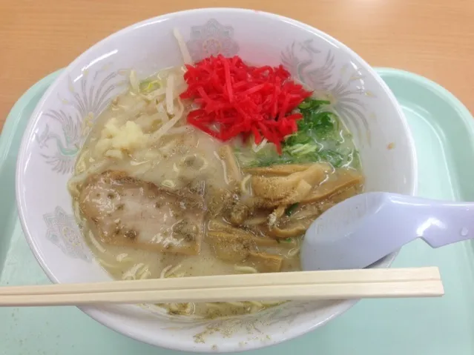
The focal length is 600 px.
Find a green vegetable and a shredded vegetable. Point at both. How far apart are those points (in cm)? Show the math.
Green vegetable: pixel (311, 140), depth ≈ 33.4 cm
Shredded vegetable: pixel (242, 99), depth ≈ 32.4 cm
Gap in the image plane ≈ 4.4 cm
Depth gap = 33.4 − 32.4 = 1.0 cm
Total distance = √(gap in the image plane² + depth gap²) = √(4.4² + 1.0²) = 4.5 cm
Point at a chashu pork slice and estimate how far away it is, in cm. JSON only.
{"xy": [142, 214], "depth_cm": 30.9}
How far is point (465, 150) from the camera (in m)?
0.363
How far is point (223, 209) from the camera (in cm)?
31.0
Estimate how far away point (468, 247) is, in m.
0.337
